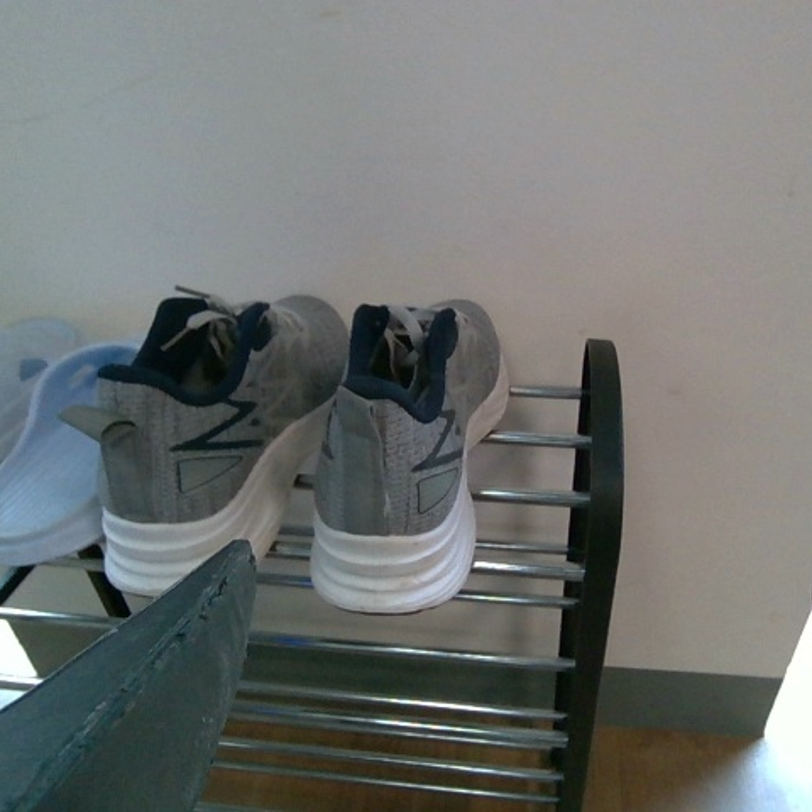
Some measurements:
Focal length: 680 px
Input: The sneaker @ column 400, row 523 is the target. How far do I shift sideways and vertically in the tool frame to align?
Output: Left: 4.7 centimeters / down: 13.7 centimeters
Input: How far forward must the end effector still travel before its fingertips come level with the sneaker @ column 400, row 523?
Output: Approx. 17.6 centimeters
